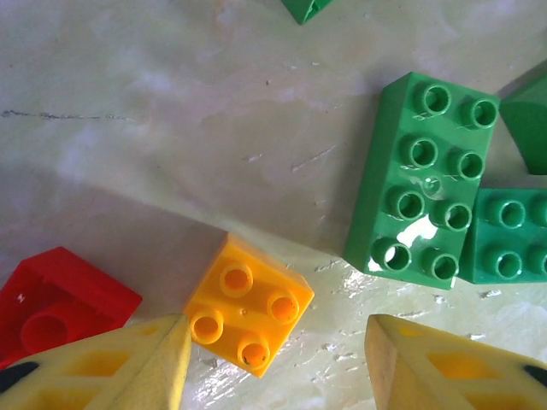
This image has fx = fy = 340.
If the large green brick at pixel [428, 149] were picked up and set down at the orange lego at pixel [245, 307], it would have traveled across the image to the left.
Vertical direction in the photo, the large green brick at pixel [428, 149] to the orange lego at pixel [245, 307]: down.
